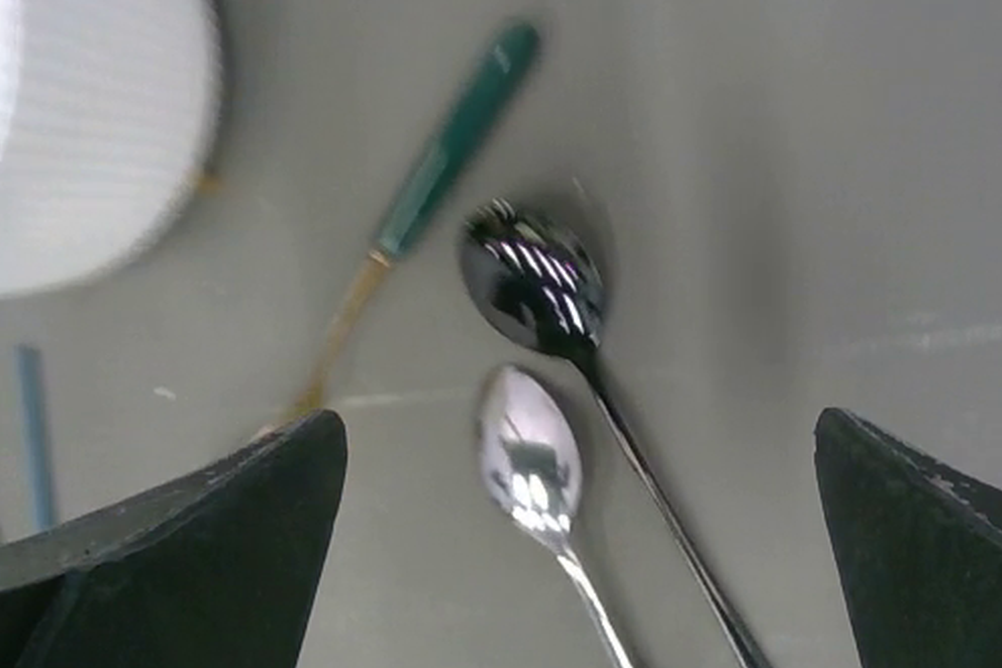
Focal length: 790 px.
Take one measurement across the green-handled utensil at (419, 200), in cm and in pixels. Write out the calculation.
Actual size ~ 15.4 cm
Edge pixels: (285, 415), (530, 25)
Apparent size = sqrt((530 - 285)**2 + (415 - 25)**2) = 461 px
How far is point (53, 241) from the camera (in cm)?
22.3
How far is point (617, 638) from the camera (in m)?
0.258
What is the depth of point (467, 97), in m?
0.240
